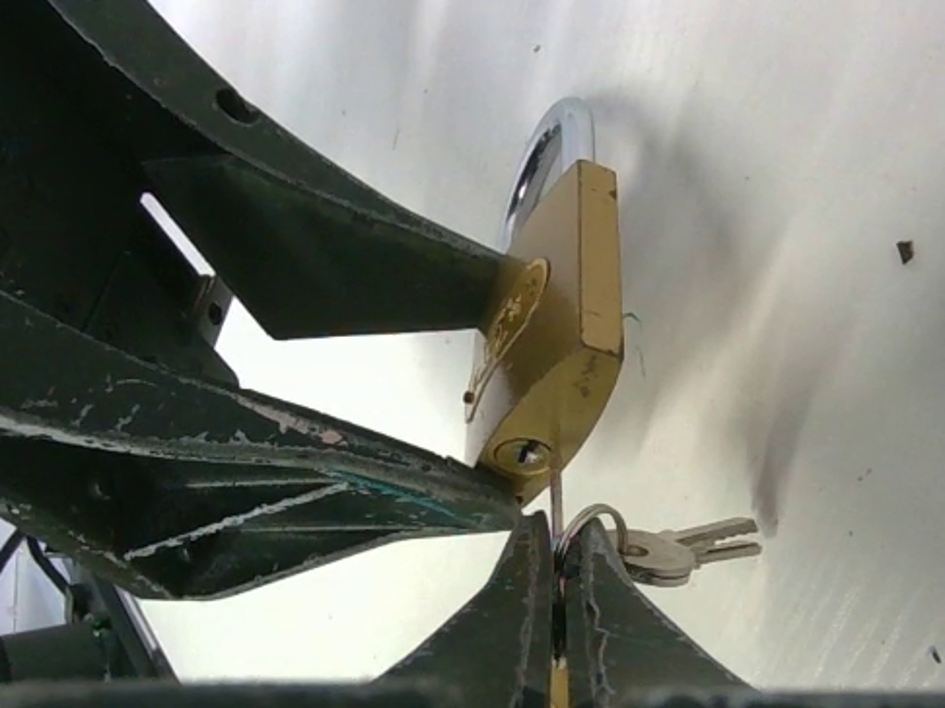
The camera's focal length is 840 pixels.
On the horizontal axis of the image, the small key is positioned relative to the gripper on the right.
Looking at the image, the small key is positioned relative to the brass padlock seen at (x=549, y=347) in this vertical direction: down.
